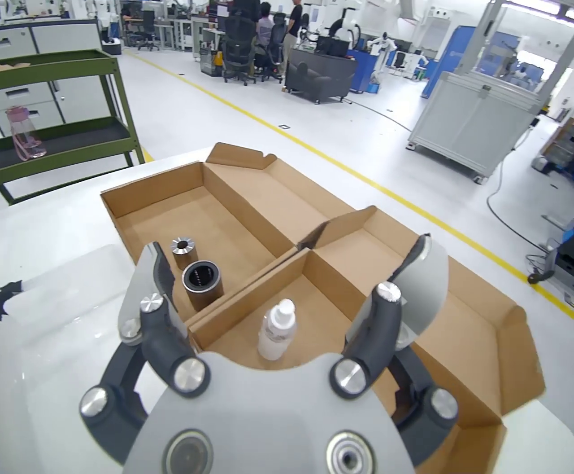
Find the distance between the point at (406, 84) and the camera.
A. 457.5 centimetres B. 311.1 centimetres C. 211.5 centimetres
A
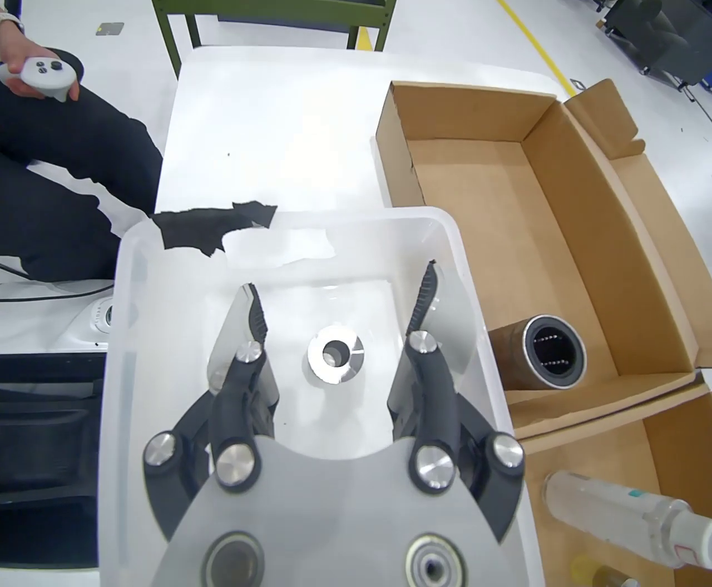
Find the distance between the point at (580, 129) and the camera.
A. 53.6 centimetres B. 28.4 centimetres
B
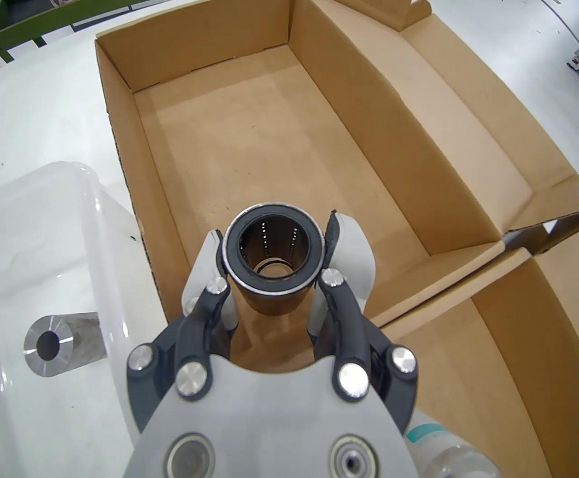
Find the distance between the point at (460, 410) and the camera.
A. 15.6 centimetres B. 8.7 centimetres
A
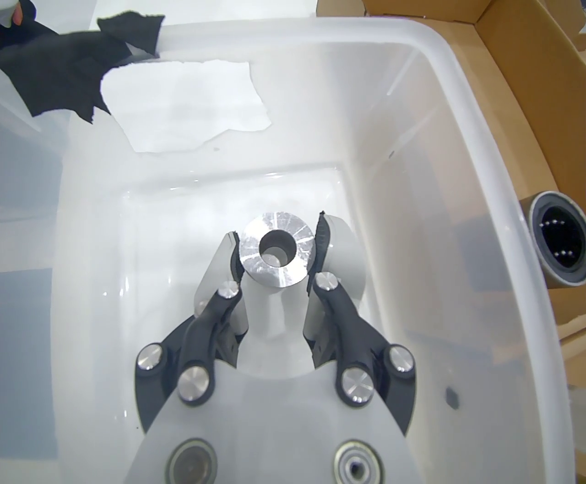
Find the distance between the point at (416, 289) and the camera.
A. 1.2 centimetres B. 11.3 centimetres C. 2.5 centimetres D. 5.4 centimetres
B
